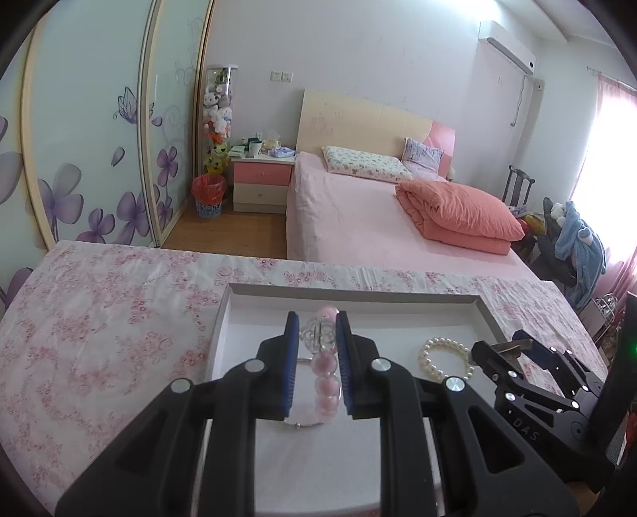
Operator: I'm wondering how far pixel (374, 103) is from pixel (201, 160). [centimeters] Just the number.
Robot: 150.1
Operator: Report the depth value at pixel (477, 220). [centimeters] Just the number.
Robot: 102.9
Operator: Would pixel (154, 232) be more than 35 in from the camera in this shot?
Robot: Yes.
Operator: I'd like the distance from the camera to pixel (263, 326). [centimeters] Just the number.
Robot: 23.9
